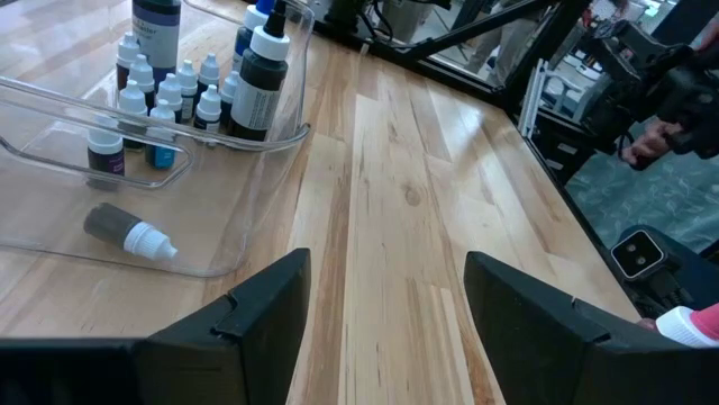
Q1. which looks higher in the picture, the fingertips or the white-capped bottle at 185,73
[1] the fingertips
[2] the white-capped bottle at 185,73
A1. [2] the white-capped bottle at 185,73

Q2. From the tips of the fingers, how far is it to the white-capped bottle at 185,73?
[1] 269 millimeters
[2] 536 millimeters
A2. [1] 269 millimeters

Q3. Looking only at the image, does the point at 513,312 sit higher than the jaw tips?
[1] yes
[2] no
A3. [2] no

